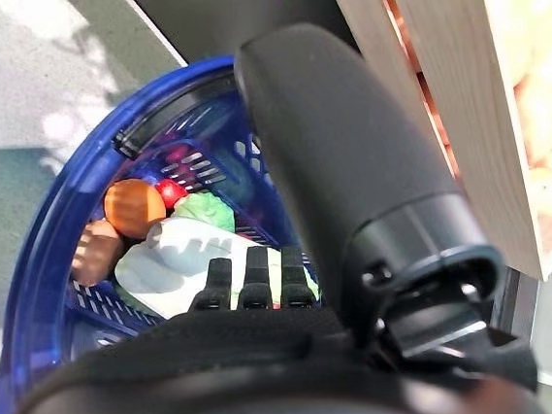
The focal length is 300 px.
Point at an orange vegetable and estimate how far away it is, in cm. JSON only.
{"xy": [134, 204], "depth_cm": 33.4}
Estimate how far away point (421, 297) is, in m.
0.06
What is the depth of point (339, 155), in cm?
6.2
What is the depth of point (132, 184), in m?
0.34
